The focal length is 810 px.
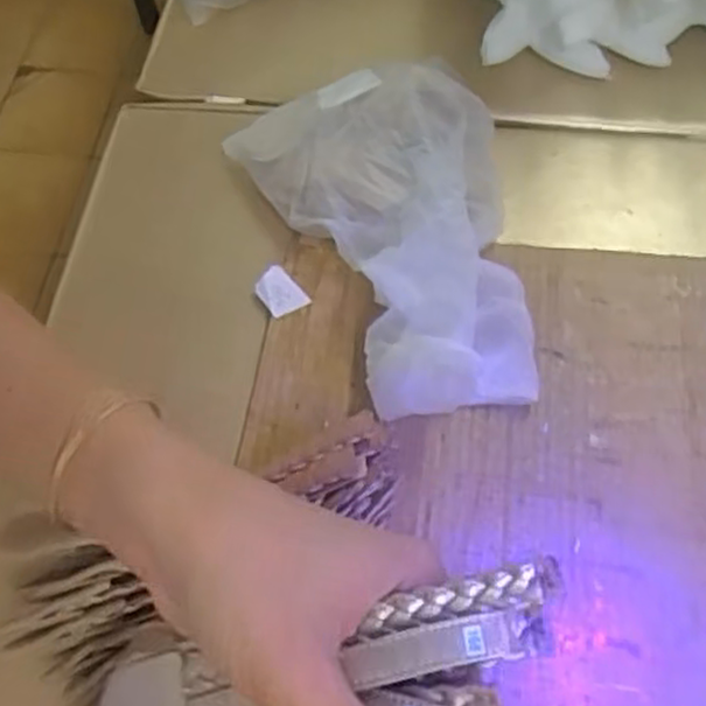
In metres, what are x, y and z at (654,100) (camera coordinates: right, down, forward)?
(0.202, -0.168, 0.519)

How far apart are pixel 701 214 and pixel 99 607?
0.382 metres

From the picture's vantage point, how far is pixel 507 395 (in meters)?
0.426

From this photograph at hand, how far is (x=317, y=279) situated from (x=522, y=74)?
205 mm

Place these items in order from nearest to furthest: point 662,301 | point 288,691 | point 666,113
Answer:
1. point 288,691
2. point 662,301
3. point 666,113

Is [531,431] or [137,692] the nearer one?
[137,692]

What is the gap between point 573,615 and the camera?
15.56 inches

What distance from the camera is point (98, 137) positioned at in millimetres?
1339

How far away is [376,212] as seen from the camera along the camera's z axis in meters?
0.443

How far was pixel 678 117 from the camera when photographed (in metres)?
0.513

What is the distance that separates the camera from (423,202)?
429 mm

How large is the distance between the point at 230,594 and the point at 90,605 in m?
0.128

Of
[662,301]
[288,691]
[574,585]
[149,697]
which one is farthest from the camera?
[662,301]

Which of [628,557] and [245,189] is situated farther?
[245,189]

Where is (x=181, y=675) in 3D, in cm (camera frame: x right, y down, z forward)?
(-5.4, 9.8, 28.8)

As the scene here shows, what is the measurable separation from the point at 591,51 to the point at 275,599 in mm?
412

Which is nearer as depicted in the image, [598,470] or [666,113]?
[598,470]

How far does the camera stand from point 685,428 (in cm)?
42.5

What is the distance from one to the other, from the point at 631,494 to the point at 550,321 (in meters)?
0.095

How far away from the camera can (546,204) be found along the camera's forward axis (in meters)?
0.481

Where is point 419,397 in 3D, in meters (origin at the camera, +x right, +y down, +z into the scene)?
(0.031, 0.017, 0.392)

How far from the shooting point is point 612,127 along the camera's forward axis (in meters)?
0.513

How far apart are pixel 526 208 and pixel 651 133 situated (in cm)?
11.0
